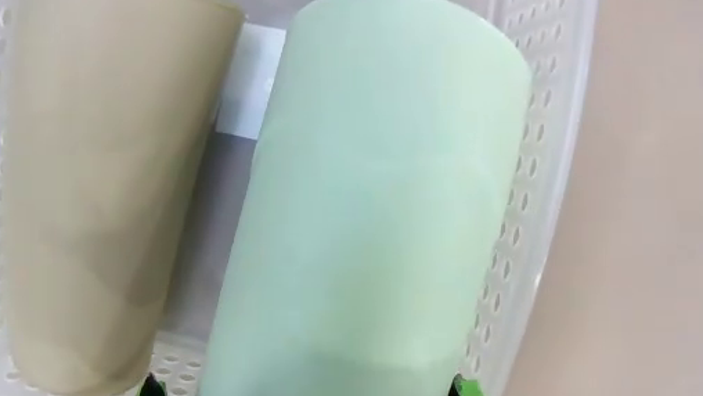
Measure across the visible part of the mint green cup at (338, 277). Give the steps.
True span ≈ 6.4 cm
Endpoints: (233, 251), (473, 311)
Span in the image = √((473 − 233)² + (311 − 251)²) = 247 px
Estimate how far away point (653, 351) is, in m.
0.23
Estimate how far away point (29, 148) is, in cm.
14.3
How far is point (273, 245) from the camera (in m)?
0.12
